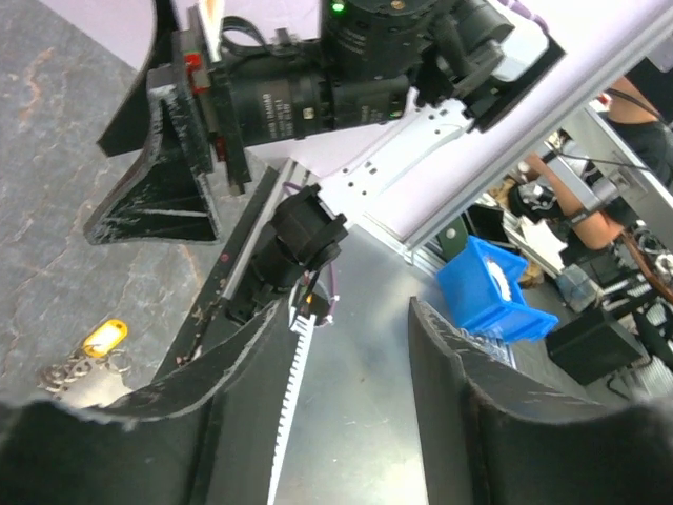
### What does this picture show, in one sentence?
It shows a tilted view from your gripper of another black and white robot arm over a grey work surface, with a cluttered workshop-like area in the background.

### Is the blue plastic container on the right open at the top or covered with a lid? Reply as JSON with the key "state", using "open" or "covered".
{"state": "open"}

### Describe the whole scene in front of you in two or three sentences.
Another robot arm with a black gripper reaches across a grey, stone-patterned surface, where a small yellow object lies near a patterned item. Dark gripper fingers fill the bottom of the view, with a metallic surface between them. On the right, past a metal frame, there is a blue plastic container, and a person's bare arms are partly visible amid cluttered equipment.

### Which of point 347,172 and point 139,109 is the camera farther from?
Point 347,172

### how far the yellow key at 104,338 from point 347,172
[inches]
11.9 inches

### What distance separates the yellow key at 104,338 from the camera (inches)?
17.1 inches

